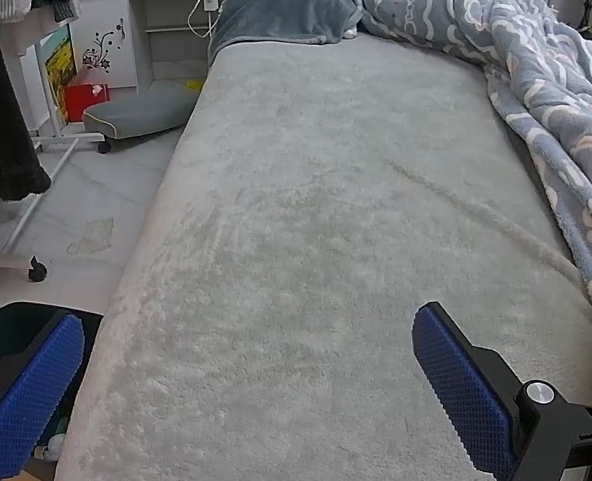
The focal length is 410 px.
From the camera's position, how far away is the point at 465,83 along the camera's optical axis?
796 mm

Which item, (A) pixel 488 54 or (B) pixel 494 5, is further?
(A) pixel 488 54

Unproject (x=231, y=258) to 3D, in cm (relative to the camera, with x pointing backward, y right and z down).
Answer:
(-36.9, -5.8, 1.7)

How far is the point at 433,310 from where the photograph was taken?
11.0 cm

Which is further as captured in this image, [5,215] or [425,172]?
[5,215]

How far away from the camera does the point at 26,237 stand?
990mm

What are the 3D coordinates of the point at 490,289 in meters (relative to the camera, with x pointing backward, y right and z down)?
(-0.348, 0.180, 0.049)

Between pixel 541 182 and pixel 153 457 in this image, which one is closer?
pixel 153 457

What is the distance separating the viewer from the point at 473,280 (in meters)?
0.356

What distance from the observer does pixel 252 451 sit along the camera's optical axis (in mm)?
231

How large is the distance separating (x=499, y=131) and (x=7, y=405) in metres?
0.711

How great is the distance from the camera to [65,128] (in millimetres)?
1473

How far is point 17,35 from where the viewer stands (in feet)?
3.077

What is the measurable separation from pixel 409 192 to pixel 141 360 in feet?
1.107

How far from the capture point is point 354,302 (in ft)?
1.097

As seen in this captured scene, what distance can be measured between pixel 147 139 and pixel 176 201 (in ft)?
3.683

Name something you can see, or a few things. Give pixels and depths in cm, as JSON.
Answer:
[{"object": "blue patterned blanket", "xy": [582, 87], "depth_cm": 59.8}, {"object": "bin", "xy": [7, 328], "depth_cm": 48.4}, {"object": "grey bed", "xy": [314, 207], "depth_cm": 43.2}]

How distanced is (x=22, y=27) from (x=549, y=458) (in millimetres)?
1400
